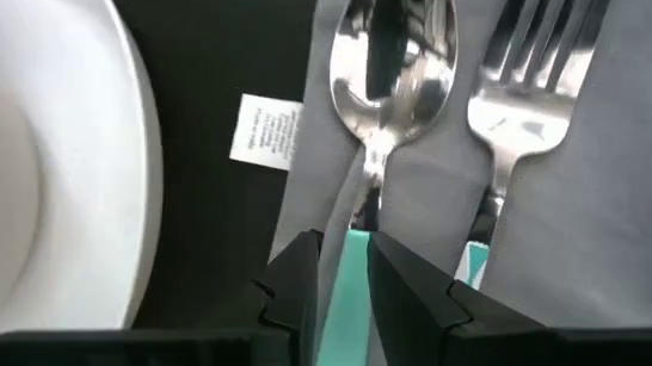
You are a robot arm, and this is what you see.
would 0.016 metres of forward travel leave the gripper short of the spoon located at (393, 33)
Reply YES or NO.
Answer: YES
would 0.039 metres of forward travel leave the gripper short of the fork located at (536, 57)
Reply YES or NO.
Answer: NO
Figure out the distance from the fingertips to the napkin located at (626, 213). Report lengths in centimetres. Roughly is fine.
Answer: Measured from the fingertips, the napkin located at (626, 213) is 8 centimetres away.
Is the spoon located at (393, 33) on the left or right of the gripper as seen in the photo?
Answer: To bring the tool in line with the spoon located at (393, 33), nudge it right.
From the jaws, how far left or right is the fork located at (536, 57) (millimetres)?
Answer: Measured left/right from the fingertips, the fork located at (536, 57) sits 53 millimetres right.
